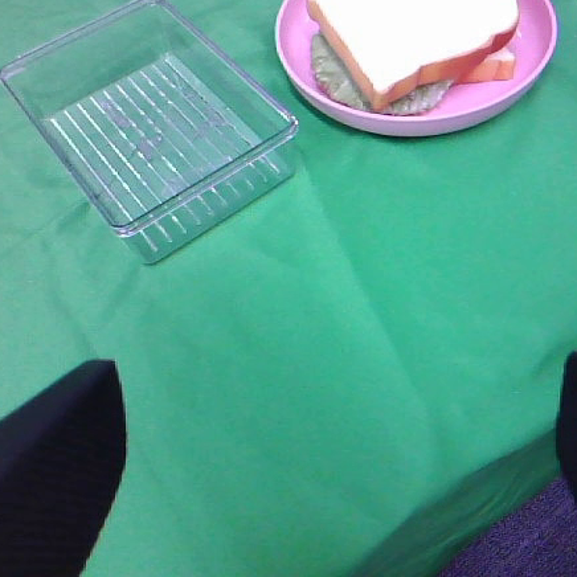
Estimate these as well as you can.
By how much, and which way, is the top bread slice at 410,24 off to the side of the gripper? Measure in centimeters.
right: 5.8

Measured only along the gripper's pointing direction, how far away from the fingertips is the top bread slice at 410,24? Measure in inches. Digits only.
15.6

